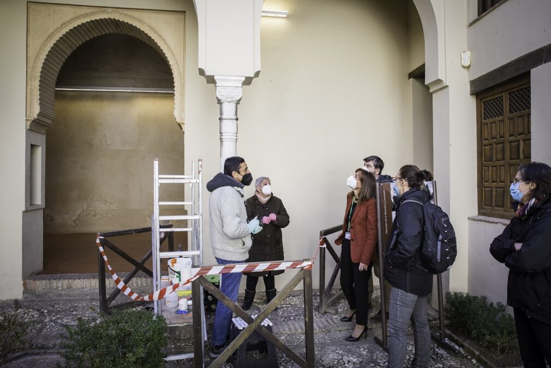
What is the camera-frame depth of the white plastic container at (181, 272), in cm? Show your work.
Edge pixels: (177, 257), (177, 283)
Real size across the line of sight ≈ 27.1 cm
Size in pixels = 283 − 257 = 26 px
Focal length ≈ 400 px
Depth = focal length × real size ÷ size in pixels = 400 × 27.1 ÷ 26 = 416.9 cm
